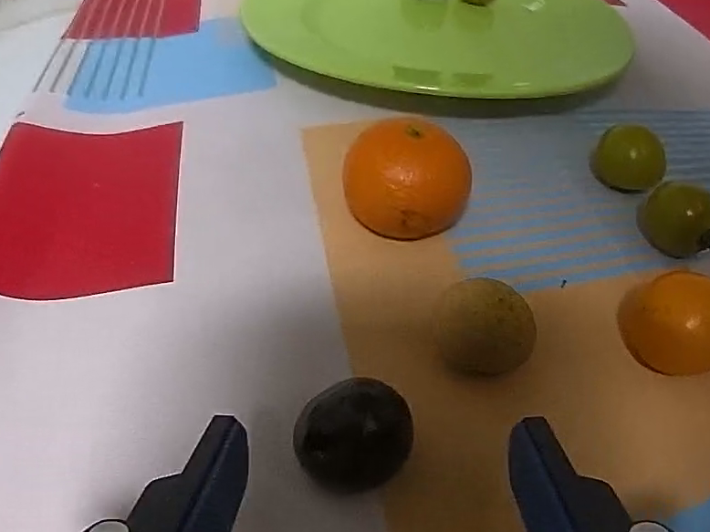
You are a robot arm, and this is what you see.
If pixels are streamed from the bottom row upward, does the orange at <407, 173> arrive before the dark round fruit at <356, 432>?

no

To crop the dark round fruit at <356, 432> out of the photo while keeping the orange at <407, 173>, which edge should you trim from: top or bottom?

bottom

